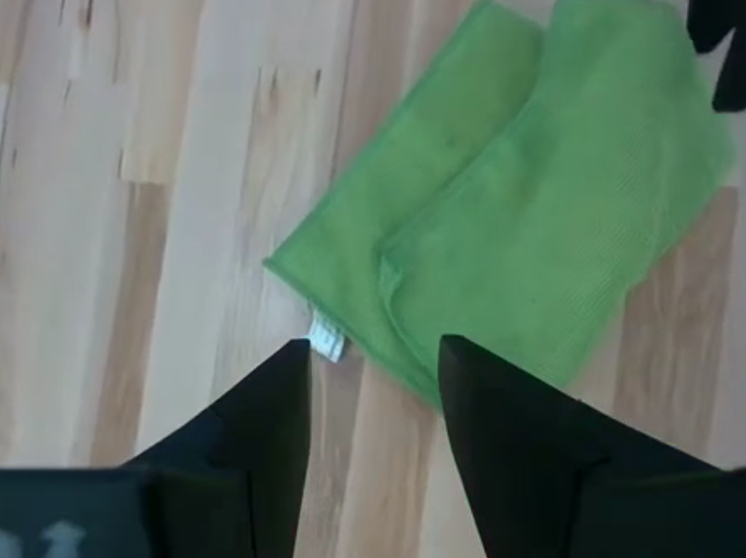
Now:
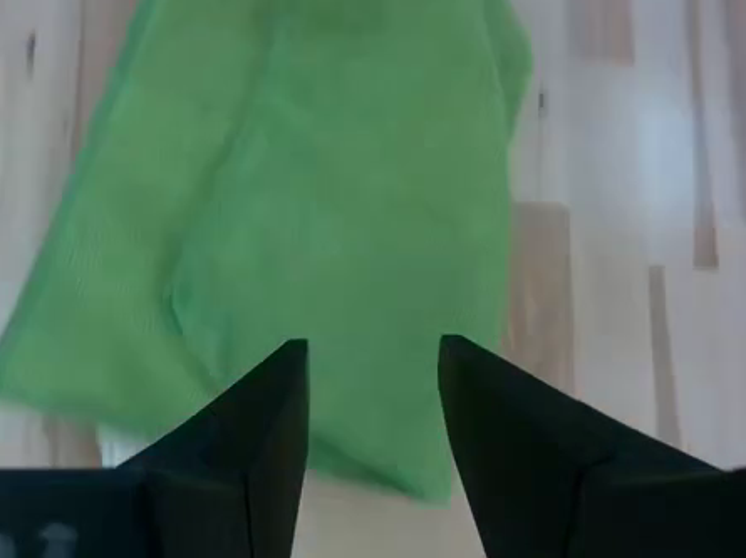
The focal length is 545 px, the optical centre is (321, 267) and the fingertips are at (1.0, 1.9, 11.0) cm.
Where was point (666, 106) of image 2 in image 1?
out of view
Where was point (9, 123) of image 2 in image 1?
[301, 126]
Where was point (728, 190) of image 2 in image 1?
out of view
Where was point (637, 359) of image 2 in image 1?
out of view
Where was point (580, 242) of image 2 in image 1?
out of view
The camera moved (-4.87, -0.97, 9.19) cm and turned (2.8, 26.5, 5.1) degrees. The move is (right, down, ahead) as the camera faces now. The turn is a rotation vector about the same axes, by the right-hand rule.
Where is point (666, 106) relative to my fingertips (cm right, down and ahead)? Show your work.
Match in image 1: out of view, so can't triangulate
Estimated depth ~ 26.9 cm
Right of the camera ~ 17.2 cm
Down from the camera ~ -8.1 cm
From the fingertips = (right, down, depth) - fingertips = (17.2, -8.1, 26.9) - (1.0, 1.9, 11.0) = (16.2, -10.0, 15.9) cm
Between the fingers? no
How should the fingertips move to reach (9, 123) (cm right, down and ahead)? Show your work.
Match in image 1: (301, 126)
Lens distortion: small
Corrected for the turn = (301, 126) rotated by (-2.8, -26.5, -5.1) degrees = (12, 152)
Disparity in y = 152 - 123 = 29 px
Pixels from centre = 152 - 267 = -115 px
Depth = (focal length * move down - pixels from centre * move ahead) / disparity = (545 * (-0.97) - (-115) * 9.19) / 29 = (-528.65 - (-1056.85)) / 29 = 528.2 / 29 = 18.2 cm
Right of the camera = (x - centre x) * depth / focal length = (9 - 321) * 18.2 / 545 = -10.4 cm
Down from the camera = (y - centre y) * depth / focal length = (123 - 267) * 18.2 / 545 = -4.8 cm
From the fingertips = (right, down, depth) - fingertips = (-10.4, -4.8, 18.2) - (1.0, 1.9, 11.0) = (-11.4, -6.7, 7.2) cm
Between the fingers? no
